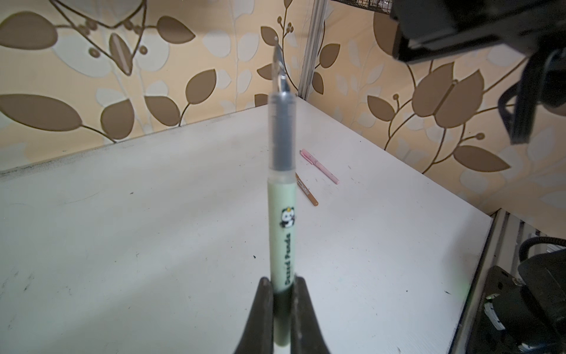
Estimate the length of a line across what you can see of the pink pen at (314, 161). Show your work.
Physical size ≈ 13.7 cm
Opposite edges: (300, 150), (339, 182)
Apparent size = √((339 − 300)² + (182 − 150)²) = 50 px
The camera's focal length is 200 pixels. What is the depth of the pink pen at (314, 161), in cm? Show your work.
Distance = focal length × physical size / apparent size = 200 × 13.7 / 50 = 54.8 cm
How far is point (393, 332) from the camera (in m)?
0.290
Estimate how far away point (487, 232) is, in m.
0.447
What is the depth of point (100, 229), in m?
0.337
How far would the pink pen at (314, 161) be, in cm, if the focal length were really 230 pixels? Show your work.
Distance = focal length × physical size / apparent size = 230 × 13.7 / 50 = 63.0 cm
